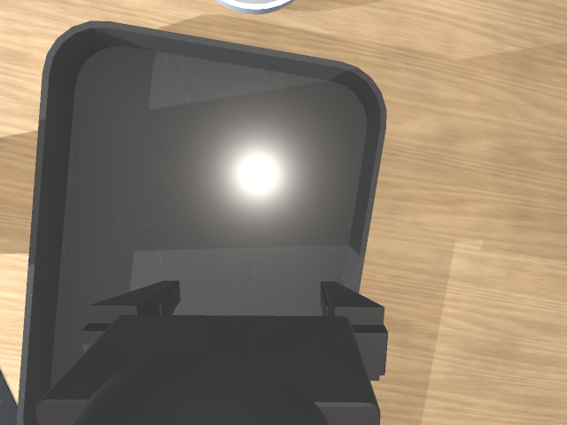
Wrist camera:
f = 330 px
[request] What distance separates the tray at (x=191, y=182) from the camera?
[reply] 23.8 cm
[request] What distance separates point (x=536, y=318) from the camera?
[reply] 27.0 cm
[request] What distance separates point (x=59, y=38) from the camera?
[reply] 19.7 cm
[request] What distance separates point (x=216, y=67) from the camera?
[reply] 23.1 cm
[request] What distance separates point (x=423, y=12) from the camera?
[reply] 24.0 cm
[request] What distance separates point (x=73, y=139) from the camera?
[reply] 22.9 cm
